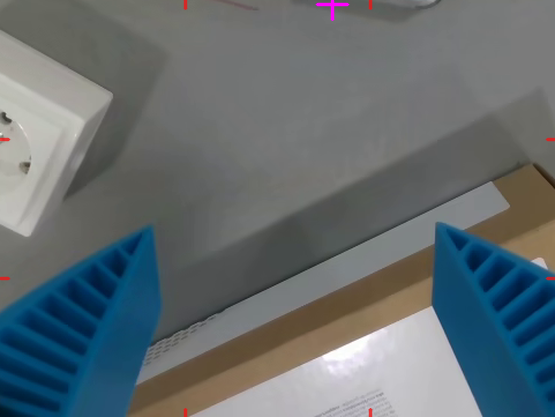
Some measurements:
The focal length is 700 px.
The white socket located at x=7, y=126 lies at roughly 0.30 m from the camera.
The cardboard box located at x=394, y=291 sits 0.30 m from the camera.
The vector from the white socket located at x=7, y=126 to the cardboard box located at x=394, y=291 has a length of 0.18 m.
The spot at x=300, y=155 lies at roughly 0.34 m from the camera.
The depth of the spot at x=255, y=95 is 0.33 m.
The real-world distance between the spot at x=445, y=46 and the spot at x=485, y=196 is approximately 0.07 m.
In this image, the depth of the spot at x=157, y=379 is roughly 0.34 m.
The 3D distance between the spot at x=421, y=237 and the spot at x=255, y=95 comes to 0.10 m.
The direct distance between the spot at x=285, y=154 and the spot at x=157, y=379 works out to 0.13 m.
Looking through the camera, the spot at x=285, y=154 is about 0.34 m away.
